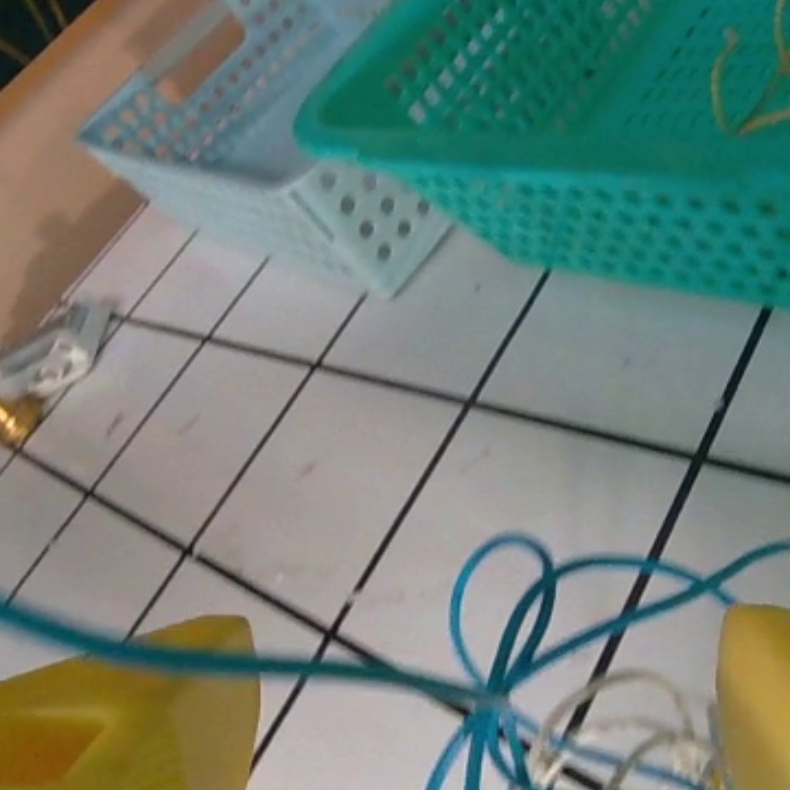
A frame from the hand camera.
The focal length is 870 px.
would moving the teal basket @ (x=535, y=79) left put more distance between it and the gripper? Return a boolean.
False

Keeping the light blue basket @ (x=237, y=189) where it is, which way must the teal basket @ (x=535, y=79) be moved to reach it, right or left?
Left.

